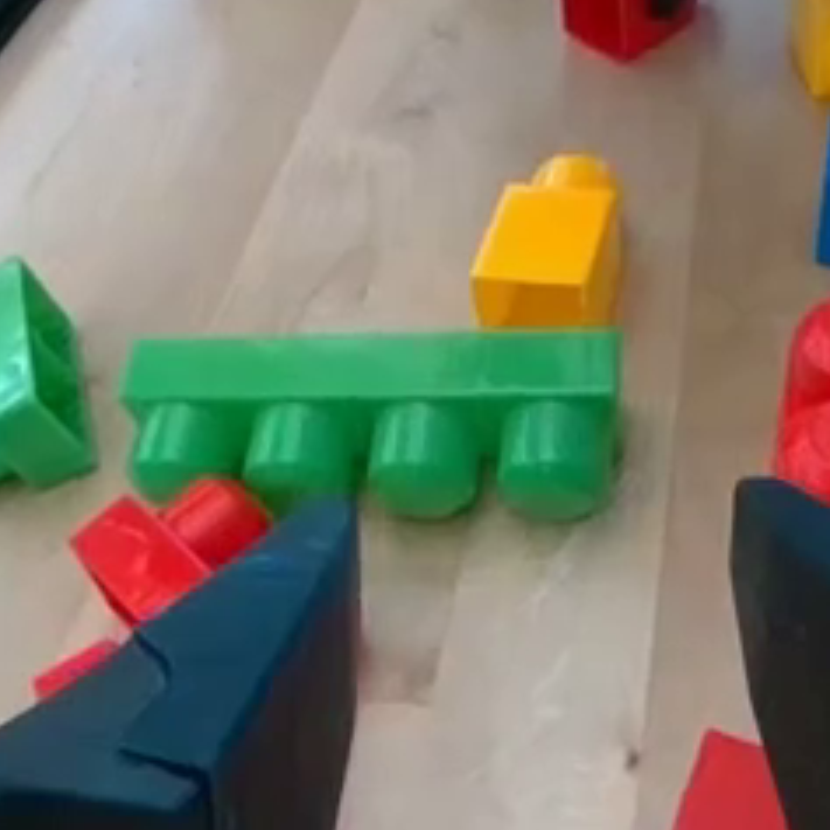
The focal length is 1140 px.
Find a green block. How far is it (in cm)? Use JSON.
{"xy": [292, 411], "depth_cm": 27.8}
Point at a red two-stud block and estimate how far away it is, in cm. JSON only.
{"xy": [611, 22], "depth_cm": 38.8}
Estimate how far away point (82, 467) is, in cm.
31.1
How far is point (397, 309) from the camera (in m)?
0.334
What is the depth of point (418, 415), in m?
0.270
